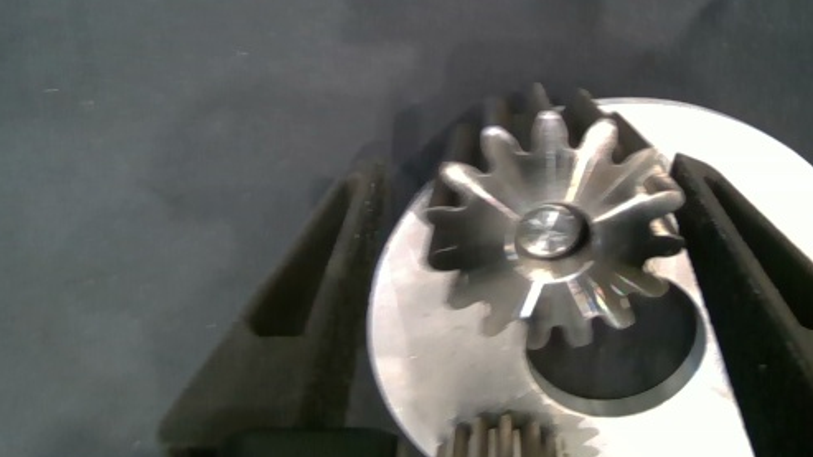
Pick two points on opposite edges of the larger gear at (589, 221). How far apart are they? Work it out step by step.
Real span ≈ 4.5 cm
Opposite edges: (455, 255), (683, 198)
Apparent span = √((683 − 455)² + (255 − 198)²) = 235 px
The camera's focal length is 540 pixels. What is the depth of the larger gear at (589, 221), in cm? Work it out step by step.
Distance from the camera = focal length × real span ÷ apparent span = 540 × 4.5 ÷ 235 = 10.3 cm
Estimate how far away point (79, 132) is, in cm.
14.2
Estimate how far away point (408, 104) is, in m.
0.134
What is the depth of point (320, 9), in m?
0.127
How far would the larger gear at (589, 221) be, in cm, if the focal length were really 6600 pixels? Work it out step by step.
Distance from the camera = focal length × real span ÷ apparent span = 6600 × 4.5 ÷ 235 = 126.4 cm
